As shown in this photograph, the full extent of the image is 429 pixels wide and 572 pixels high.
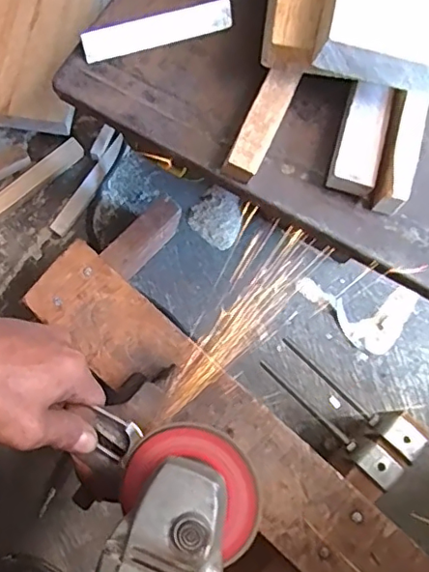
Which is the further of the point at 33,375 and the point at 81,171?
the point at 81,171

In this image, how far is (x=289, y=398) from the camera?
594 millimetres

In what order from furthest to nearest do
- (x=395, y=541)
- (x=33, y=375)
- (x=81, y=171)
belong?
(x=81, y=171)
(x=395, y=541)
(x=33, y=375)

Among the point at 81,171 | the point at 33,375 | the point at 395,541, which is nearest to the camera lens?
the point at 33,375

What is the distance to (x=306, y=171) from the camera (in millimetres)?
395

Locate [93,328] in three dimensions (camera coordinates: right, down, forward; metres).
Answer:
(-0.110, 0.038, 0.469)

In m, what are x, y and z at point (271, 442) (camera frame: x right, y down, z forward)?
(0.043, 0.130, 0.469)

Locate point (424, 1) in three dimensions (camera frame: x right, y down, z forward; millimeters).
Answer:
(123, -173, 359)

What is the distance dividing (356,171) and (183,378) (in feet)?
0.59

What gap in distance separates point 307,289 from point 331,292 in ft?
0.09

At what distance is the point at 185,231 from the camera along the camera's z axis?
2.066 ft

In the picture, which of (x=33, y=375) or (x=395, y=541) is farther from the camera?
(x=395, y=541)

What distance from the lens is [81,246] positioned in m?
0.49

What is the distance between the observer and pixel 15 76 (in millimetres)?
588

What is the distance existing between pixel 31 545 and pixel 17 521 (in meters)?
0.03

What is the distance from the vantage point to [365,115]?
388 mm

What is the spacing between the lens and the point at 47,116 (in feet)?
1.92

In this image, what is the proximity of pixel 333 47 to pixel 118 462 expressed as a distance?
30.1 cm

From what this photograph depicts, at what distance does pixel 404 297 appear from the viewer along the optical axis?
25.24 inches

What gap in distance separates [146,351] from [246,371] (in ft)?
0.52

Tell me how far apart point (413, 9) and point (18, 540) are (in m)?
0.55

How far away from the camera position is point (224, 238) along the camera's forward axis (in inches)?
24.74
